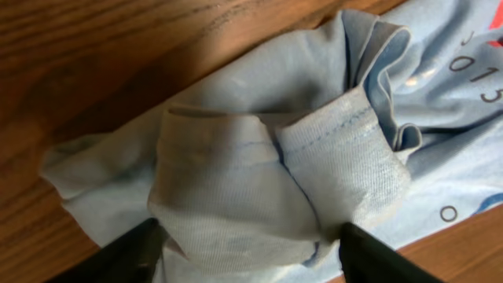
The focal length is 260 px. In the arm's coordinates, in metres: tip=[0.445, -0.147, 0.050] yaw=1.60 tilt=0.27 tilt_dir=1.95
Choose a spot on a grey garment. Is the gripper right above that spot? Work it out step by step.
Grey garment: pixel (287, 138)
Spot straight below the gripper: (249, 232)
Gap right in the picture ≈ 0.016 m
Gap up in the picture ≈ 0.033 m
Picture right, in the arm's axes = (cos(yaw), sin(yaw)) = (cos(1.60), sin(1.60)) = (-0.029, 1.000)
Picture up, in the arm's axes = (-sin(yaw), cos(yaw)) = (-1.000, -0.029)
Move = gap right · picture right + gap up · picture up = 0.016 · (-0.029, 1.000) + 0.033 · (-1.000, -0.029) = (-0.033, 0.015) m
New position = tip + move = (0.445, -0.147) + (-0.033, 0.015) = (0.412, -0.132) m
Length of the move = √((-0.033)² + 0.015²) = 0.036 m
Lined up (within 0.02 m)? 0.036 ≥ 0.02, so no
